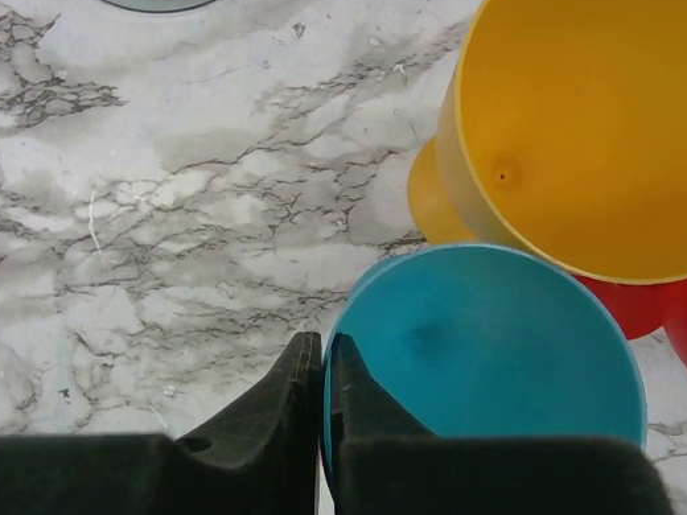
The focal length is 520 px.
- deeper of the spot at pixel (x=142, y=402) and the spot at pixel (x=537, y=313): spot at pixel (x=142, y=402)
- deeper of the spot at pixel (x=402, y=305) and the spot at pixel (x=293, y=90): spot at pixel (x=293, y=90)
- deeper of the spot at pixel (x=459, y=382) and the spot at pixel (x=589, y=499): spot at pixel (x=459, y=382)
- depth reading for the spot at pixel (x=194, y=1) (cm): 28.1
- distance from the spot at pixel (x=293, y=90) to the spot at pixel (x=459, y=382) (cm): 18.4
- Euclidean distance the spot at pixel (x=194, y=1) to the spot at pixel (x=142, y=402) (cm): 22.4
- straight-line distance the spot at pixel (x=402, y=305) to the spot at pixel (x=589, y=499) (cm): 14.1
